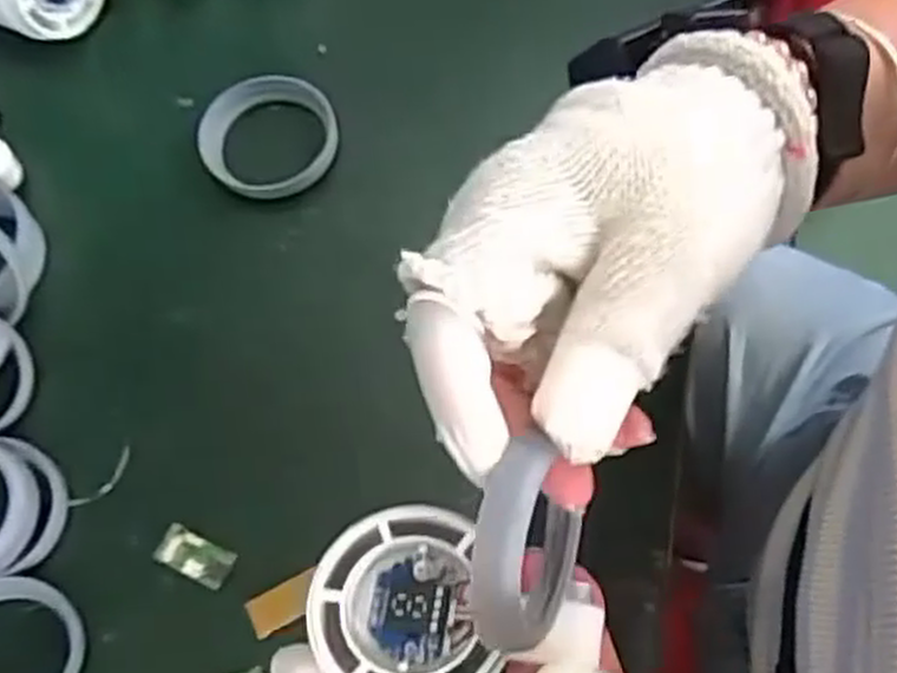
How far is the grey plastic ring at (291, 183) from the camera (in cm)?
41.1
